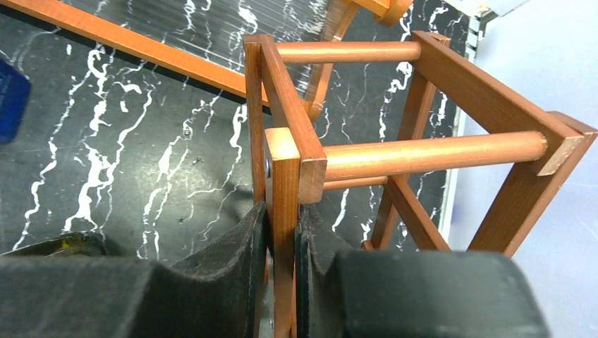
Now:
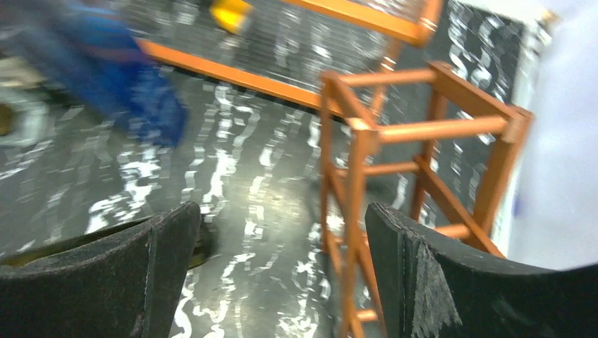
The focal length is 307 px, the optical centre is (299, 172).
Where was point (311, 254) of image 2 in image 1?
hidden
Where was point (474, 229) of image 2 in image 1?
hidden
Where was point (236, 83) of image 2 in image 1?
[118, 47]
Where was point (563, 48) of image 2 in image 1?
[495, 47]
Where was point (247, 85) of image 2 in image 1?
[136, 52]
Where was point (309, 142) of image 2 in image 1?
[231, 141]
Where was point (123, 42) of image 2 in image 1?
out of view
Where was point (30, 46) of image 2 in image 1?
out of view
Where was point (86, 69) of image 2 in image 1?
out of view
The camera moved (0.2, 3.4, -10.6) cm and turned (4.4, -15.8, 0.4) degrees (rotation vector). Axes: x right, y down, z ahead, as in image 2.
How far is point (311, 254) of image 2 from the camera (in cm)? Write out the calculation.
Match in image 1: hidden, so can't triangulate
Estimated depth: about 40.9 cm
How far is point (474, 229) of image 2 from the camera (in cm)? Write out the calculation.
Match in image 1: hidden, so can't triangulate
Estimated depth: about 26.4 cm
